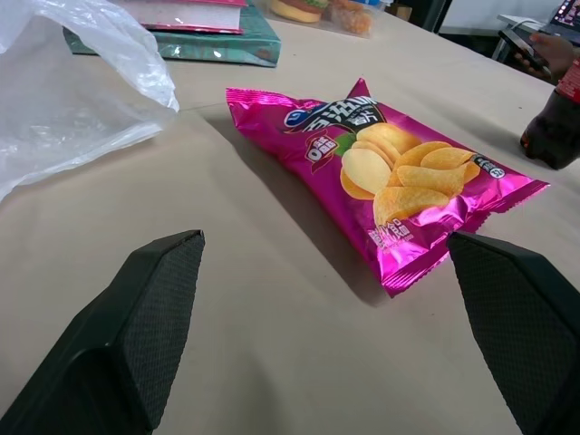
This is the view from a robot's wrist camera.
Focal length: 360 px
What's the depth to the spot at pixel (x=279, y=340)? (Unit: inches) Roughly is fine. 6 in.
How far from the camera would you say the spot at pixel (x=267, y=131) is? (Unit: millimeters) 249 mm.
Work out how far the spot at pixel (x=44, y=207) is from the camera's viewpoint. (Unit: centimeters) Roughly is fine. 18 cm.
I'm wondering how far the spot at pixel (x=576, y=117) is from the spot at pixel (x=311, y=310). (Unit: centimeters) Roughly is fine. 31 cm.
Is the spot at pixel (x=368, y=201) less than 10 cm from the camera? No.
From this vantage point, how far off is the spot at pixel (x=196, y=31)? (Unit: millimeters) 367 mm.
